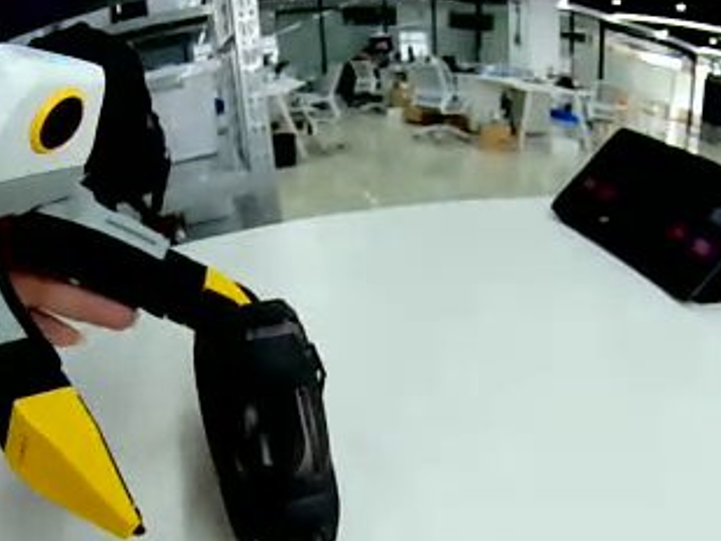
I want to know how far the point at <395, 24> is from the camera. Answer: 209.4 inches
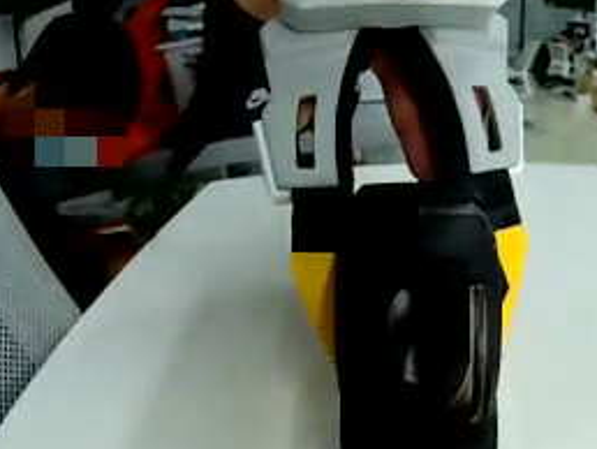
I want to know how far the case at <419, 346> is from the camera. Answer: 4.6 inches
